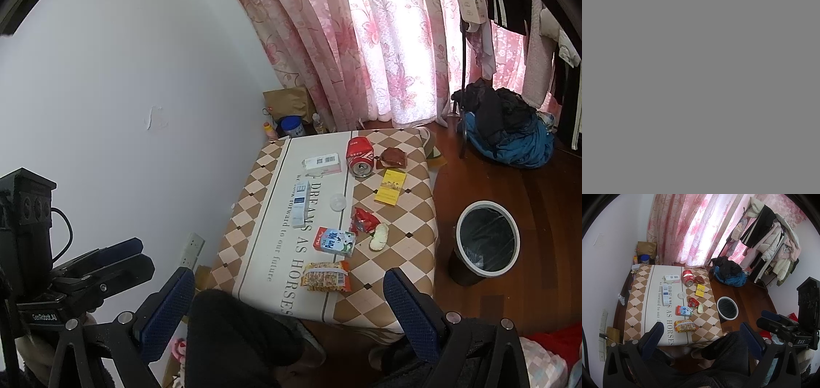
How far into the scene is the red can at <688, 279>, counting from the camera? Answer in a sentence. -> The red can at <688, 279> appears at a camera distance of 58.1cm.
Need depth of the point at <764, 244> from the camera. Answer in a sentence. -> The estimated depth of the point at <764, 244> from the camera is 81.8cm.
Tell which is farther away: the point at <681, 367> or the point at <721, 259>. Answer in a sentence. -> Of the point at <681, 367> and the point at <721, 259>, the camera is farther from the point at <721, 259>.
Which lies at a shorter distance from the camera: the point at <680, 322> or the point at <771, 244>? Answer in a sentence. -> Between the point at <680, 322> and the point at <771, 244>, the one more in the foreground is the point at <680, 322>.
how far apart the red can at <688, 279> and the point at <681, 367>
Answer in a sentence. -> The estimated distance from the point at <681, 367> to the red can at <688, 279> is 76.2cm.
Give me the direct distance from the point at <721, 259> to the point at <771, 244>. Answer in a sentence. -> From the point at <721, 259> to the point at <771, 244> it is 81.6cm.
